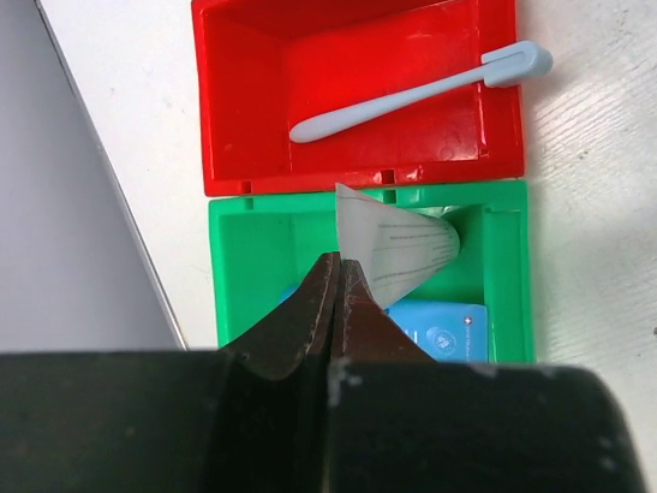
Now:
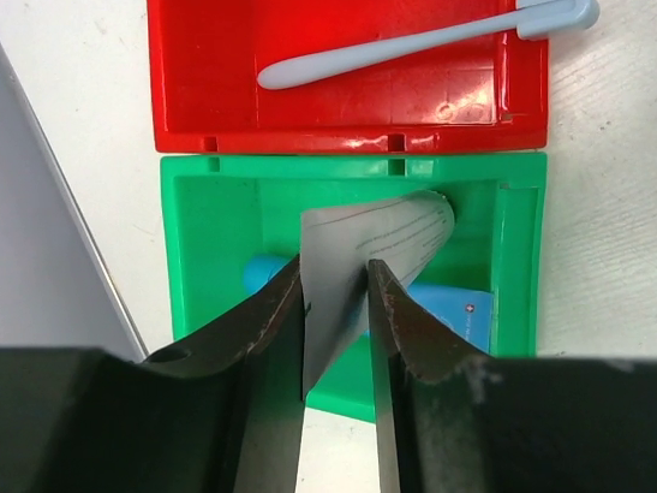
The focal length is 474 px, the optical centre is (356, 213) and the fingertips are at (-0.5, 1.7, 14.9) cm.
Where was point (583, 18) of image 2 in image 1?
[533, 67]
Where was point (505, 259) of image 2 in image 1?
[495, 275]
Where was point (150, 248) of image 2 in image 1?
[205, 284]
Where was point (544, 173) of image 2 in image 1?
[525, 198]
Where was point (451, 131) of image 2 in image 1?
[433, 165]
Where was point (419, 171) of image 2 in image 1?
[408, 199]
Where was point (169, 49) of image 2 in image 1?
[216, 115]
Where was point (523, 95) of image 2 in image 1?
[498, 133]
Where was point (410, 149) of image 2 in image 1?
[399, 181]
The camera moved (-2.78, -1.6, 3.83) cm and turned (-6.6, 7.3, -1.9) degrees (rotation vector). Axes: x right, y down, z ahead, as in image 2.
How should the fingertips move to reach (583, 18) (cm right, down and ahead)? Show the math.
Match in image 1: (533, 67)
Lens distortion: small
Corrected for the turn = (533, 67) rotated by (6.6, -7.3, 1.9) degrees = (478, 17)
Disparity in x = 478 - 583 = -105 px
Pixels from centre = 478 - 356 = 122 px
Depth = (focal length × move right - pixels from centre × move ahead) / disparity = (474 × (-2.78) - 122 × 3.83) / (-105) = (-1317.72 - 467.26) / (-105) = -1784.98 / (-105) = 17.0 cm
Right of the camera = (x - centre x) × depth / focal length = (583 - 356) × 17.0 / 474 = 8.1 cm
Down from the camera = (y - centre y) × depth / focal length = (18 - 213) × 17.0 / 474 = -7.0 cm
Offset = (right, down, depth) - fingertips = (8.1, -7.0, 17.0) - (-0.5, 1.7, 14.9) = (8.6, -8.7, 2.1) cm
Would the fingertips close on that exact spot? no
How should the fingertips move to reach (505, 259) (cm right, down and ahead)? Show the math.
Match in image 1: (495, 275)
Lens distortion: small
Corrected for the turn = (495, 275) rotated by (6.6, -7.3, 1.9) degrees = (429, 222)
Disparity in x = 429 - 505 = -76 px
Pixels from centre = 429 - 356 = 73 px
Depth = (focal length × move right - pixels from centre × move ahead) / disparity = (474 × (-2.78) - 73 × 3.83) / (-76) = (-1317.72 - 279.59) / (-76) = -1597.31 / (-76) = 21.0 cm
Right of the camera = (x - centre x) × depth / focal length = (505 - 356) × 21.0 / 474 = 6.6 cm
Down from the camera = (y - centre y) × depth / focal length = (259 - 213) × 21.0 / 474 = 2.0 cm
Offset = (right, down, depth) - fingertips = (6.6, 2.0, 21.0) - (-0.5, 1.7, 14.9) = (7.1, 0.3, 6.1) cm
Would the fingertips close on that exact spot? no
